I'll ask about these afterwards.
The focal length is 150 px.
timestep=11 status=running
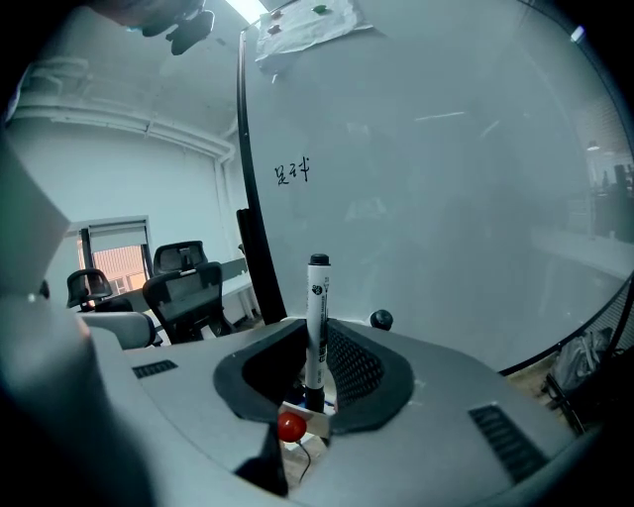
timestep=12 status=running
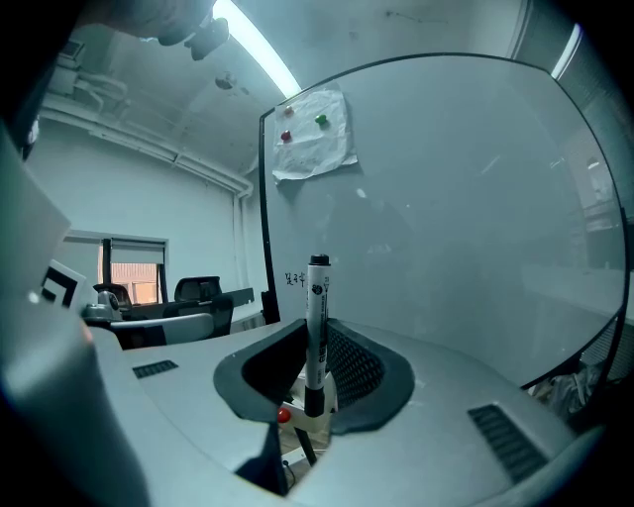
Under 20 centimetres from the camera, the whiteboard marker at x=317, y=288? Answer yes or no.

Yes.

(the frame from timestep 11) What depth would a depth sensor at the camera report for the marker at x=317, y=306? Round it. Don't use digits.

Ten centimetres.

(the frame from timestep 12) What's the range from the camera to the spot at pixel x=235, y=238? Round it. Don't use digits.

Two hundred forty-seven centimetres.

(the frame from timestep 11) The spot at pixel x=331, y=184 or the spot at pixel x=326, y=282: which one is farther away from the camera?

The spot at pixel x=331, y=184.

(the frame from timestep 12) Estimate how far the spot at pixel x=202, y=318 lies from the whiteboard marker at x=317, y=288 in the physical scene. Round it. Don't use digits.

Eleven centimetres.

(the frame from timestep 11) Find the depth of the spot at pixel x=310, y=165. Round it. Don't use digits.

Fifteen centimetres.

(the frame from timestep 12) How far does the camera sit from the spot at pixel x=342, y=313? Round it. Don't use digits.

Twenty-six centimetres.

